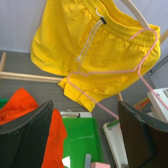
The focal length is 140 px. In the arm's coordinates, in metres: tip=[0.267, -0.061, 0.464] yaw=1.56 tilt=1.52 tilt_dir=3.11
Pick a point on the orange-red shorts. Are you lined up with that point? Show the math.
Orange-red shorts: pixel (19, 108)
Going straight down, the gripper lands at: (43, 160)
Gap right in the picture ≈ -0.117 m
Gap up in the picture ≈ 0.149 m
Picture right, in the arm's axes = (cos(yaw), sin(yaw)) = (cos(1.56), sin(1.56)) = (0.011, 1.000)
Picture up, in the arm's axes = (-sin(yaw), cos(yaw)) = (-1.000, 0.011)
Move = gap right * picture right + gap up * picture up = -0.117 * (0.011, 1.000) + 0.149 * (-1.000, 0.011) = (-0.150, -0.115) m
New position = tip + move = (0.267, -0.061) + (-0.150, -0.115) = (0.117, -0.176) m
Distance to move = sqrt((-0.150)^2 + (-0.115)^2) = 0.189 m
Lined up (within 0.02 m)? 0.189 >= 0.02, so no
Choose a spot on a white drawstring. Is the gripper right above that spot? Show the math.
White drawstring: pixel (93, 34)
Going straight down, the gripper lands at: (43, 160)
Gap right in the picture ≈ 0.065 m
Gap up in the picture ≈ 0.333 m
Picture right, in the arm's axes = (cos(yaw), sin(yaw)) = (cos(1.56), sin(1.56)) = (0.011, 1.000)
Picture up, in the arm's axes = (-sin(yaw), cos(yaw)) = (-1.000, 0.011)
Move = gap right * picture right + gap up * picture up = 0.065 * (0.011, 1.000) + 0.333 * (-1.000, 0.011) = (-0.332, 0.069) m
New position = tip + move = (0.267, -0.061) + (-0.332, 0.069) = (-0.065, 0.008) m
Distance to move = sqrt((-0.332)^2 + 0.069^2) = 0.339 m
Lined up (within 0.02 m)? 0.339 >= 0.02, so no
